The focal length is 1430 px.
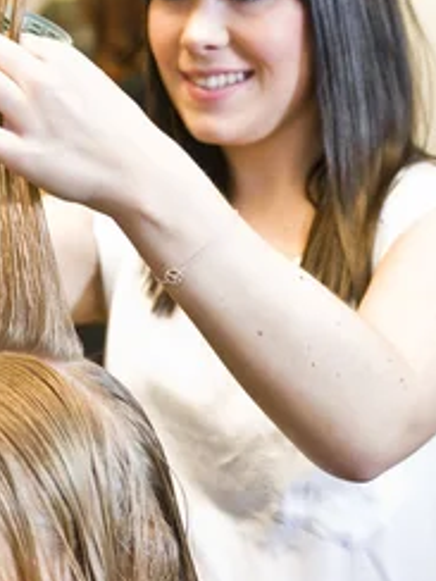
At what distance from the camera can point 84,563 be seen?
3.40ft

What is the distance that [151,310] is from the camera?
130cm

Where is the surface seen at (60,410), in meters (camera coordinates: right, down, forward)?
(-0.12, 0.09, 1.04)

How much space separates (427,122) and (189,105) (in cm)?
45

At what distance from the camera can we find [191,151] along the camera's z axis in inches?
54.2

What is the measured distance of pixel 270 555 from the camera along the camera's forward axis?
1.22 meters

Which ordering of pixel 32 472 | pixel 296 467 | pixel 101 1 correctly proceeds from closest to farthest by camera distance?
pixel 32 472
pixel 296 467
pixel 101 1

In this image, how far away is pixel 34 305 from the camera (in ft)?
3.56

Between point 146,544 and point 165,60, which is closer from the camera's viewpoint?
point 146,544

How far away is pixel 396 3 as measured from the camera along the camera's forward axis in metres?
1.29

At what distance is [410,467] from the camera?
1242 millimetres

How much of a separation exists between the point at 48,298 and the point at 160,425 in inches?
9.0

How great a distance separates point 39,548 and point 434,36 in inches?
111

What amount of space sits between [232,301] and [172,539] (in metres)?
0.27

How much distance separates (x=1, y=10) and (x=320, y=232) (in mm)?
397

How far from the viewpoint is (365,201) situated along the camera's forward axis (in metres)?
1.24

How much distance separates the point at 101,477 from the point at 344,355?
0.71 ft

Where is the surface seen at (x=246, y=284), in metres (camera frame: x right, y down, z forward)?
(0.02, 0.00, 0.91)

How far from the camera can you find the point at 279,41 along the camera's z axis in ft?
4.03

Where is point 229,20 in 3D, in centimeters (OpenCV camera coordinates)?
(1, -23, 122)

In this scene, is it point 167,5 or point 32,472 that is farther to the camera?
point 167,5

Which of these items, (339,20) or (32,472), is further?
(339,20)

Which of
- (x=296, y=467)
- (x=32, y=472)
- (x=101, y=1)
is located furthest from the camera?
(x=101, y=1)
